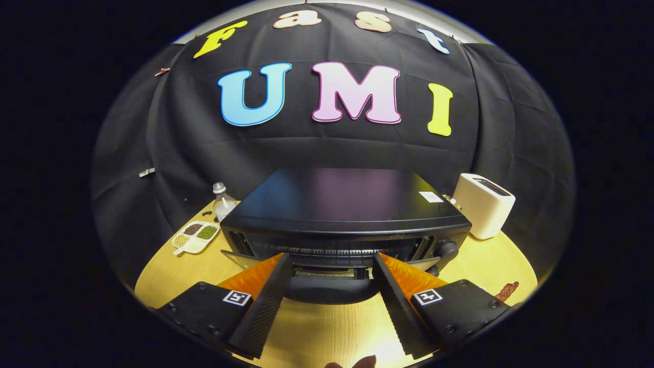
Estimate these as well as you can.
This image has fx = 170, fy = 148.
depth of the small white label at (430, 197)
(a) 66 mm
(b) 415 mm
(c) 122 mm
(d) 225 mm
(d)
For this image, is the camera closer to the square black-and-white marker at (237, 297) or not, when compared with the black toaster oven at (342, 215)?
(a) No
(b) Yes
(b)
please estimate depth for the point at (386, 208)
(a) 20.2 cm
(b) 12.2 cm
(a)
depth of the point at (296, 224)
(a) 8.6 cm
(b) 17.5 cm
(b)
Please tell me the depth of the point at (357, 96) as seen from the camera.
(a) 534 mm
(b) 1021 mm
(a)
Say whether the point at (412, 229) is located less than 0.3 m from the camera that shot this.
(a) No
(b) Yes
(b)
